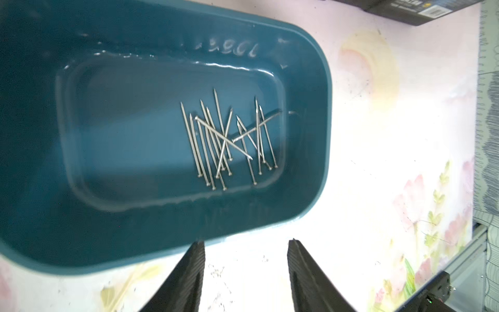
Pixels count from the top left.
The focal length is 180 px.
| the nail at pixel [200, 174] distance from fingertips | 11 centimetres |
